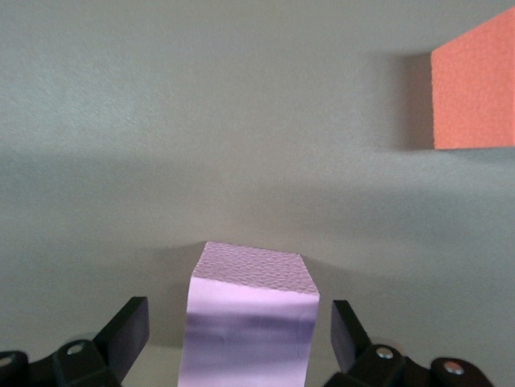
**Question:** Treated as a south-up map, would the pink block seen at (x=472, y=66) lie to the south of the purple block seen at (x=253, y=297)?
**Answer:** Yes

**Question:** If a box is put right beside the purple block seen at (x=253, y=297) on its left-hand side in the picture, is it horizontally closer to the pink block seen at (x=472, y=66) than the purple block seen at (x=253, y=297) is?
**Answer:** No

**Question:** To approach the pink block seen at (x=472, y=66) from its side facing toward the gripper, should you come in from the left or right, in the camera's view?
**Answer:** Left

